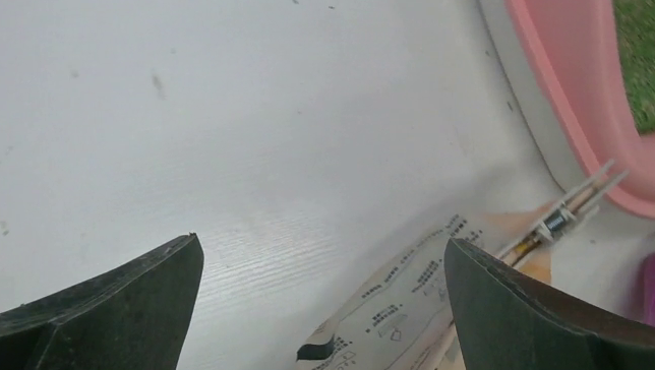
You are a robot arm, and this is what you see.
Operator: Estimate how far from the lens pixel (186, 52) is.
[a] 43.4 cm
[b] 65.5 cm
Robot: [a]
Operator: Say the depth of pixel (317, 107).
[a] 20.8 cm
[b] 4.8 cm
[c] 10.0 cm
[d] 43.3 cm
Robot: [d]
Operator: From the camera's point of view, which is nearer: pixel (204, 106) or pixel (93, 365)?
[a] pixel (204, 106)
[b] pixel (93, 365)
Robot: [b]
Operator: Please give distance of pixel (93, 365) from pixel (270, 110).
[a] 23.8 cm
[b] 80.7 cm
[c] 35.8 cm
[d] 53.7 cm
Robot: [c]
Operator: Is pixel (102, 193) at a shallower depth than pixel (287, 37)?
[a] No
[b] Yes
Robot: [b]
Operator: Say the depth of pixel (270, 110).
[a] 42.7 cm
[b] 195.7 cm
[c] 117.8 cm
[d] 70.9 cm
Robot: [a]
Operator: Between pixel (186, 52) and pixel (102, 193), what's the distance?
[a] 23.1 cm
[b] 34.3 cm
[c] 15.6 cm
[d] 10.5 cm
Robot: [c]
